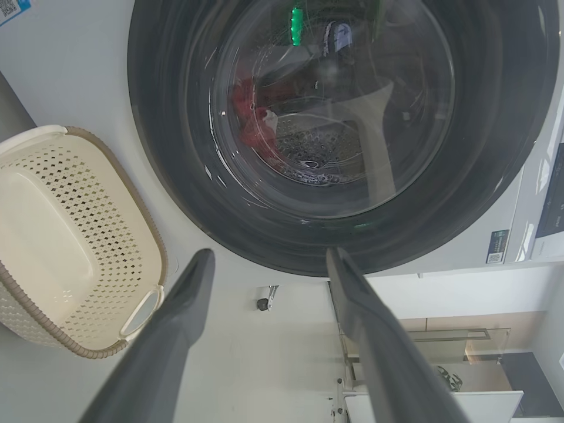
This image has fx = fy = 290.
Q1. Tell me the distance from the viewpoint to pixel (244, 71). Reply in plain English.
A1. Pixel (244, 71) appears at a camera distance of 380 mm.

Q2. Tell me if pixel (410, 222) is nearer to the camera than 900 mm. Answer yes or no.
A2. yes

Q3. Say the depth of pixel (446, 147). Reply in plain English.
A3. Measured from the camera, pixel (446, 147) is 384 mm away.

